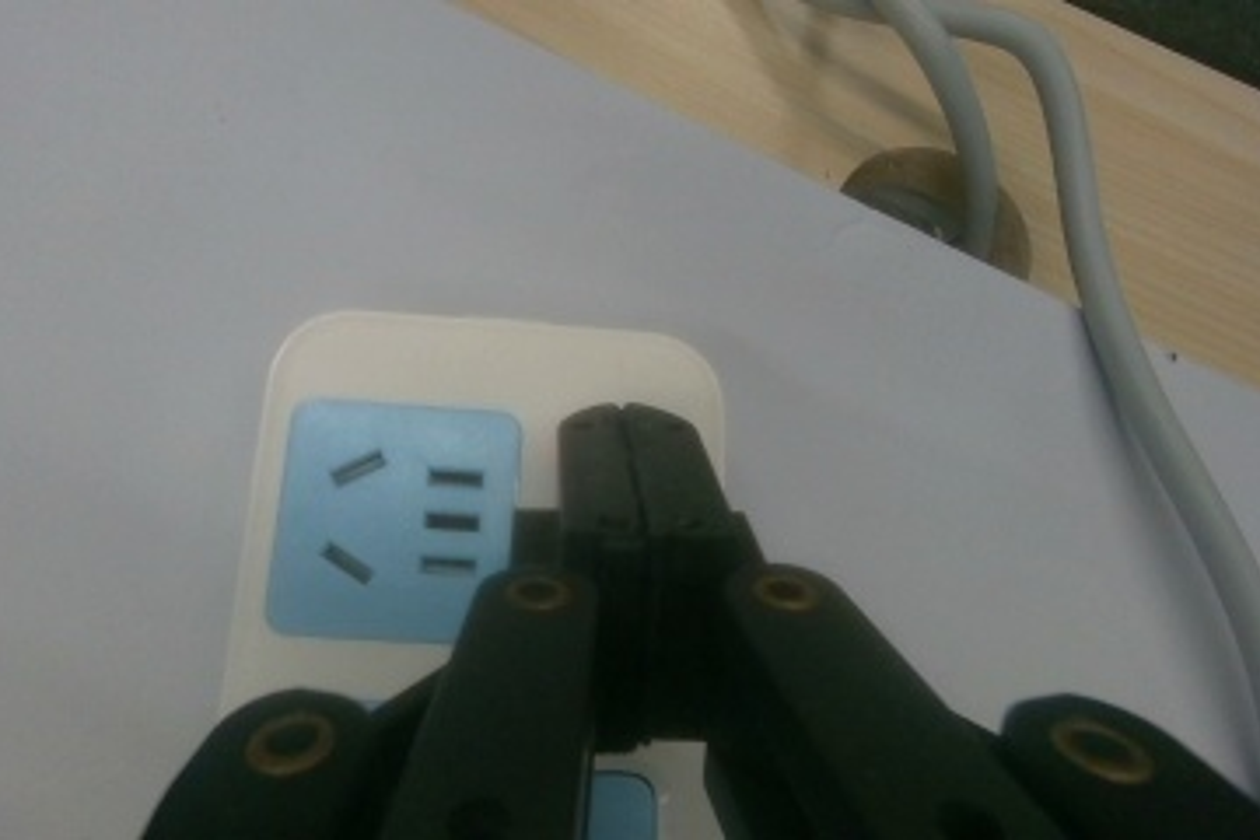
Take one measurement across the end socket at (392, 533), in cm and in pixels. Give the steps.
Physical size ≈ 3.4 cm
Opposite edges: (383, 639), (404, 402)
Size in pixels = √((404 − 383)² + (639 − 402)²) = 238 px
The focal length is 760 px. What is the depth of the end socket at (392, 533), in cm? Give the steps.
Depth = focal length × physical size ÷ size in pixels = 760 × 3.4 ÷ 238 = 10.9 cm
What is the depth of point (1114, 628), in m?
0.144
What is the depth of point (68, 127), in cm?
15.4
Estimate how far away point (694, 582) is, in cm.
7.8
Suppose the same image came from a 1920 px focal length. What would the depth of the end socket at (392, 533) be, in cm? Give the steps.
Depth = focal length × physical size ÷ size in pixels = 1920 × 3.4 ÷ 238 = 27.4 cm
